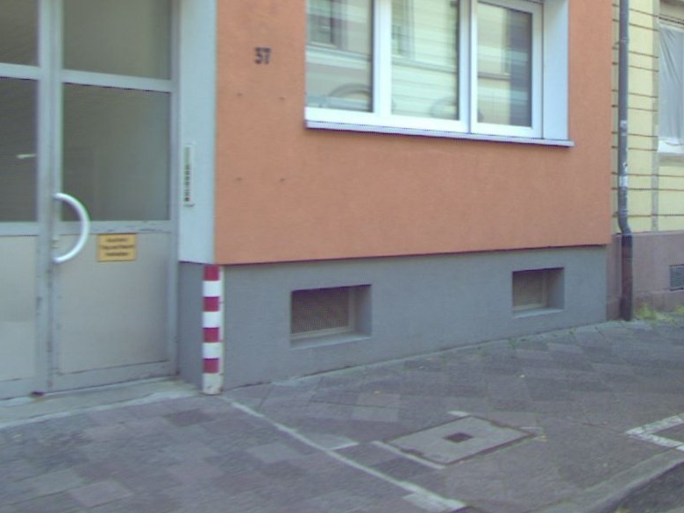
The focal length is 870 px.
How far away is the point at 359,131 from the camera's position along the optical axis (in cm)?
665

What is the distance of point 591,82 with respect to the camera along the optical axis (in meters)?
8.49

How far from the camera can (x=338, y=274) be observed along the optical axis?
6664 mm

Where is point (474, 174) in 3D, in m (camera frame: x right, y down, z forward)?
(1.16, -0.69, 7.52)

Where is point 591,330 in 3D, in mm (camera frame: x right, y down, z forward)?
(2378, 667, 8309)

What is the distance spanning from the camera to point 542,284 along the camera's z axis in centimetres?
858

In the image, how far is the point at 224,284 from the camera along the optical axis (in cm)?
603

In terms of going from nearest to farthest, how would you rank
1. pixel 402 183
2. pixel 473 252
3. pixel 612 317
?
pixel 402 183, pixel 473 252, pixel 612 317

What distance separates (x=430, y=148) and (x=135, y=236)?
99.6 inches

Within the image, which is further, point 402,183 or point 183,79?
point 402,183

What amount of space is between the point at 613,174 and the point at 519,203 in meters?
1.49

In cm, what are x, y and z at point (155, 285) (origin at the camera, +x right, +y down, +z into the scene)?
(-131, 19, 618)

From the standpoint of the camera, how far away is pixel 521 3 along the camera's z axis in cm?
831

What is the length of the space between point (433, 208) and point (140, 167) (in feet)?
7.87

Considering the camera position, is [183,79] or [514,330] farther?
[514,330]

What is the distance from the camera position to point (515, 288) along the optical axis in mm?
8323

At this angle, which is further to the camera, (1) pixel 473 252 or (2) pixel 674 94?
(2) pixel 674 94

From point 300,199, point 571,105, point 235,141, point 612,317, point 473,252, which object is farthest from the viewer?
point 612,317

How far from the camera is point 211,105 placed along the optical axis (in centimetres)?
590

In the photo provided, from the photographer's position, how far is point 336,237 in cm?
658

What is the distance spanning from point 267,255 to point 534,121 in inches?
141

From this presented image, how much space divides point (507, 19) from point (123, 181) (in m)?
3.94

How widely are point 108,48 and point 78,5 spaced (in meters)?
0.73
